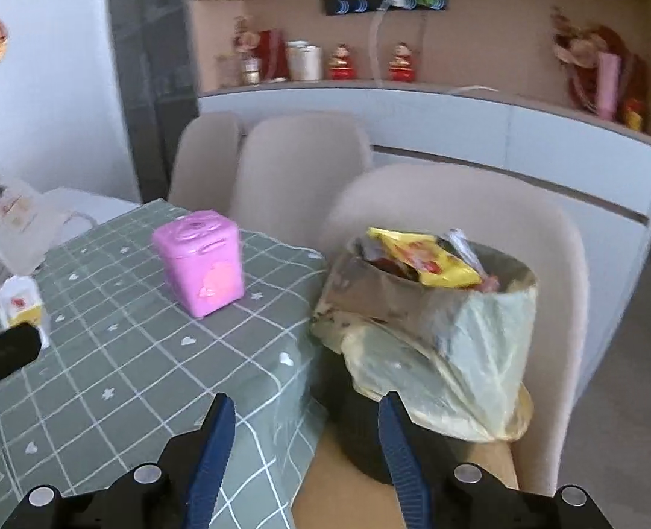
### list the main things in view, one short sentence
A checked tablecloth, a pink container, a lined bin with wrappers, beige chairs, a white cabinet, shelf ornaments and a black gripper.

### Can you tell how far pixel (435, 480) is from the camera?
0.073 metres.

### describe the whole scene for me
Two black gripper fingers with blue-grey ridged pads reach in from the bottom of the frame, near a table with a green-grey checked cloth and a pink lidded container on it. Beside the table, a dark bin with a pale plastic liner and wrappers inside sits on a chair seat. Behind are more beige padded chairs and a curved white cabinet with a shelf of small ornaments.

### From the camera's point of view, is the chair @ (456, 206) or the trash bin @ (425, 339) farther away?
The chair lies farther out.

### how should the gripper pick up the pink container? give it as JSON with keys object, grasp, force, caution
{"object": "pink lidded container", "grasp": "close on opposite sides of the body, below the lid", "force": "gentle to moderate", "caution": "keep it upright and don't pull on the lid, it may come open"}

